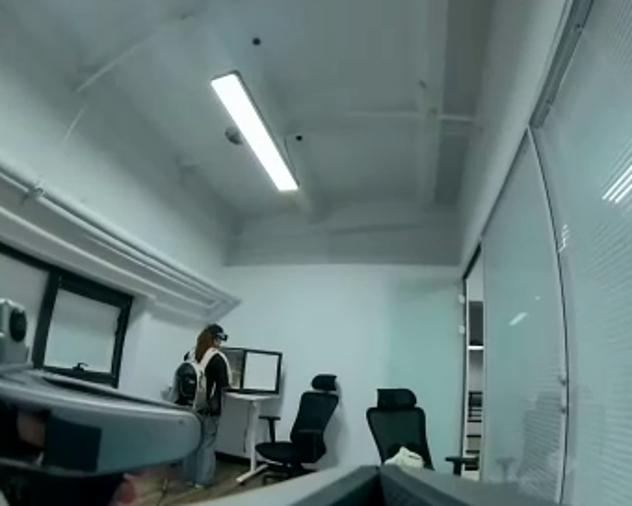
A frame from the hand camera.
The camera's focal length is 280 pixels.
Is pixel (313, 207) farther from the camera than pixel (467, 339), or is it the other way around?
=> pixel (313, 207)
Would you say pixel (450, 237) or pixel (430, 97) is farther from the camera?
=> pixel (450, 237)
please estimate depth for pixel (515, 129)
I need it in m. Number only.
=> 1.38
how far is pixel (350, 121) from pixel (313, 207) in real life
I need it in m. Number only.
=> 1.30
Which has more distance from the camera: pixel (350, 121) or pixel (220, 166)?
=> pixel (220, 166)
